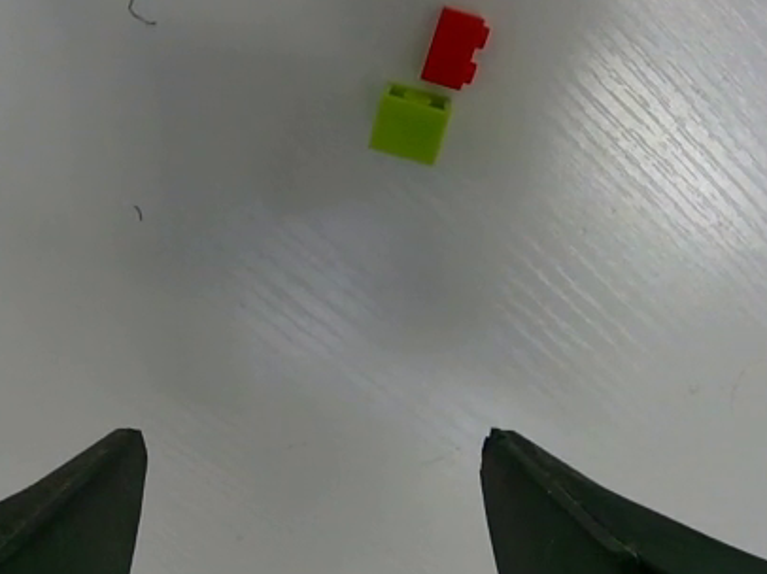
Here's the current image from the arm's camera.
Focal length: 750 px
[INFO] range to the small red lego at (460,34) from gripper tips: 9.5 cm.
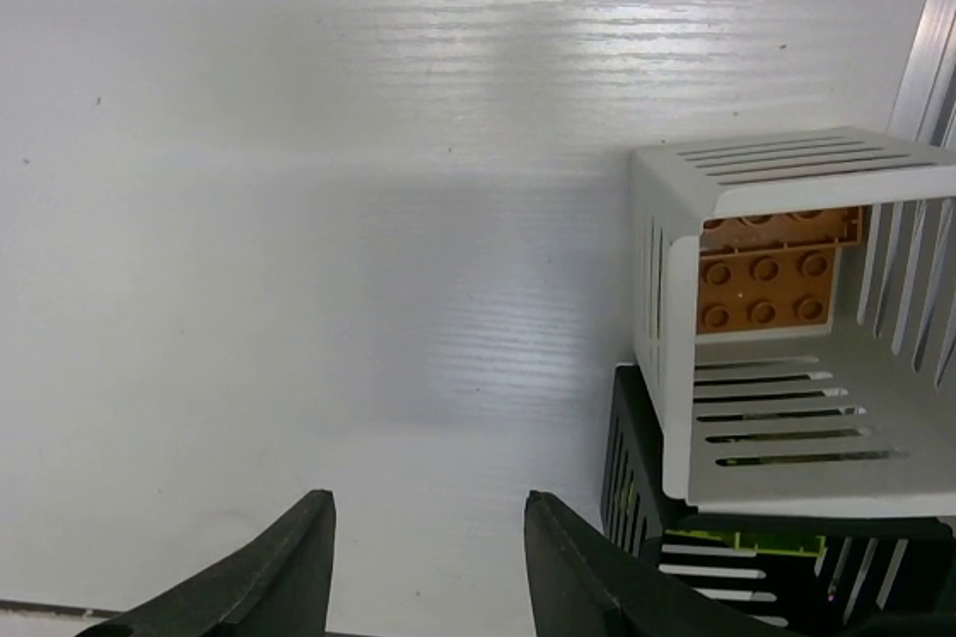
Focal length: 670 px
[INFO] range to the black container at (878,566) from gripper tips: 15.4 cm.
